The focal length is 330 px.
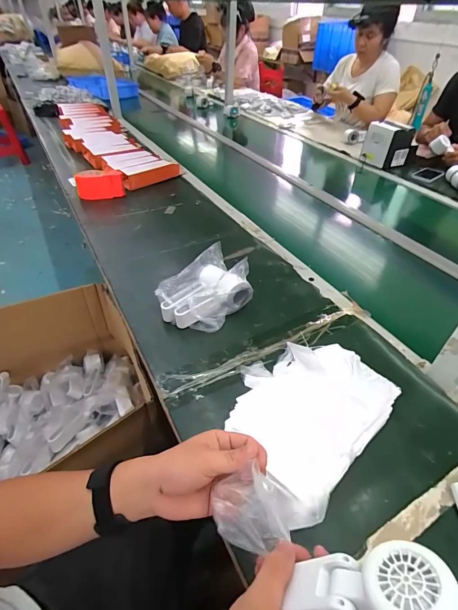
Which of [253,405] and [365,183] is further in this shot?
[365,183]

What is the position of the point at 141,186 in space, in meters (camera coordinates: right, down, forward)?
(-0.294, -0.398, 1.112)

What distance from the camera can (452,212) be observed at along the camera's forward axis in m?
1.145

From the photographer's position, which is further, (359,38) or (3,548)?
(359,38)

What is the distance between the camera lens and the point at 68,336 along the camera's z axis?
0.980 m

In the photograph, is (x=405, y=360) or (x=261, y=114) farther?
(x=261, y=114)

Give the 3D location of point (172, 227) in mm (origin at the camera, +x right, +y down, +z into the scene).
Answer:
(-166, -228, 973)

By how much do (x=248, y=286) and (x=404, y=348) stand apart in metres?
0.316

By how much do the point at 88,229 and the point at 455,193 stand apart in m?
1.233

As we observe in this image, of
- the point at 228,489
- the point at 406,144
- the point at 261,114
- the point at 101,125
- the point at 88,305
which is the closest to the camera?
the point at 228,489

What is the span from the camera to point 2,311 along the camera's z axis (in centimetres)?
86.3

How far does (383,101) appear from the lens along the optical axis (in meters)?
1.699

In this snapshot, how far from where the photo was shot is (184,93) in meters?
2.507

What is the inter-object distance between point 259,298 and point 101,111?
1615 millimetres

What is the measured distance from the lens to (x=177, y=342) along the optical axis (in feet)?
2.081

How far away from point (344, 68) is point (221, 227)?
146.4cm

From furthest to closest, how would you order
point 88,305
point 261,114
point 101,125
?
point 261,114
point 101,125
point 88,305

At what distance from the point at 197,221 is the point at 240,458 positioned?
79.3 centimetres

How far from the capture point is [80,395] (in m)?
0.918

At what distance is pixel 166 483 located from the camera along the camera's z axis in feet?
1.072

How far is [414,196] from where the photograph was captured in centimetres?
139.7

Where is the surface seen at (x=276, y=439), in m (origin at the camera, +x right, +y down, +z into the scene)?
(0.066, 0.188, 0.465)

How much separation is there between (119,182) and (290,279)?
2.114 feet
